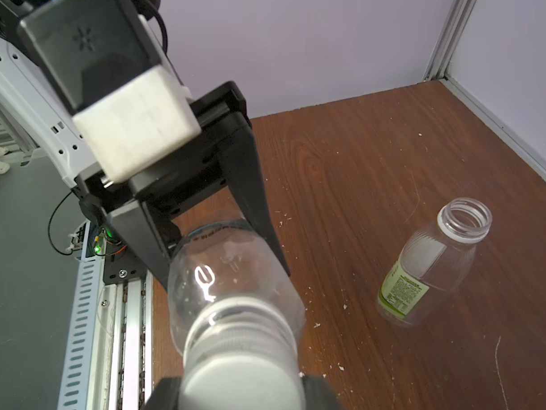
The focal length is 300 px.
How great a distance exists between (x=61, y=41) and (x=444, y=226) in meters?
0.330

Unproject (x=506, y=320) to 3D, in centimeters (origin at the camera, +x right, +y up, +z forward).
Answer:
(31.4, -14.9, 45.7)

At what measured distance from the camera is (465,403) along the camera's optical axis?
0.391m

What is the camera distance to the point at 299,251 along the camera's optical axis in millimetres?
514

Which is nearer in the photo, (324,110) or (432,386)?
(432,386)

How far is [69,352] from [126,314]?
0.091m

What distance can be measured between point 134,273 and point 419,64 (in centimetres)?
79.8

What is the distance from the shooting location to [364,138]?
2.298ft

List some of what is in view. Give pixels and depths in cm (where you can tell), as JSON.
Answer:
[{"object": "yellow-green-label bottle", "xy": [431, 268], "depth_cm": 34.1}, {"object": "nearly bare clear bottle", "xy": [230, 273]}]

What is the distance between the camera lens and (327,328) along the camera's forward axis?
0.438m

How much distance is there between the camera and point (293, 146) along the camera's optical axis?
68.0cm

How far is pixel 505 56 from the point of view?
0.655 metres

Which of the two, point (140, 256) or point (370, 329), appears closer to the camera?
point (140, 256)

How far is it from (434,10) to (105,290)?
2.798 feet

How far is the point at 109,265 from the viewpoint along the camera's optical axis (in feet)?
1.546

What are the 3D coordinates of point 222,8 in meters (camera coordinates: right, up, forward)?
(-0.098, 0.343, 0.576)

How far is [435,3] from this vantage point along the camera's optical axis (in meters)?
0.724
